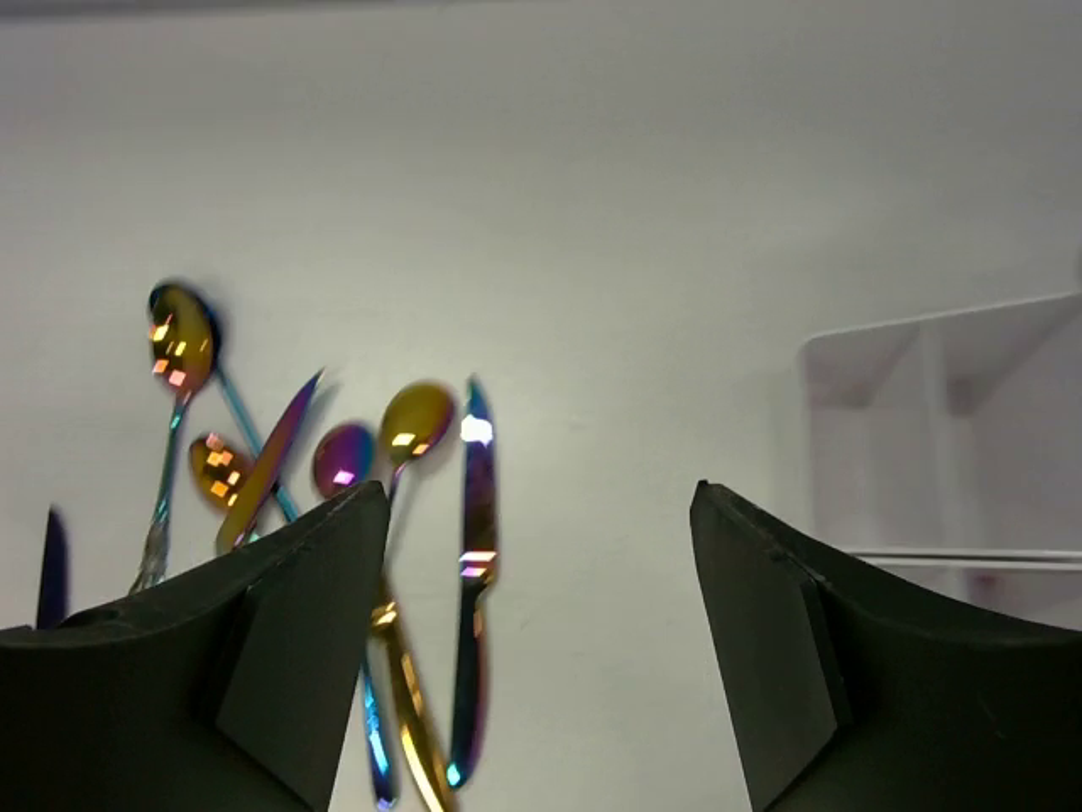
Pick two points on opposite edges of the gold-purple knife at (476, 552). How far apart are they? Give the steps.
Real span ≈ 20.1 cm
Opposite edges: (467, 779), (483, 395)
Span in the image = √((483 - 467)² + (779 - 395)²) = 384 px
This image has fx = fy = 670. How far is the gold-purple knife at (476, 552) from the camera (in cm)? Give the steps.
Depth = focal length · real span / span in the image = 670 · 20.1 / 384 = 35.1 cm
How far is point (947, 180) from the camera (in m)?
0.369
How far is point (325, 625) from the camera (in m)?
0.109
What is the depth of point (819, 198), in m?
0.380
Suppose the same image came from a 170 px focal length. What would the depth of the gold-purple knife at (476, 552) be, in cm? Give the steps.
Depth = focal length · real span / span in the image = 170 · 20.1 / 384 = 8.9 cm
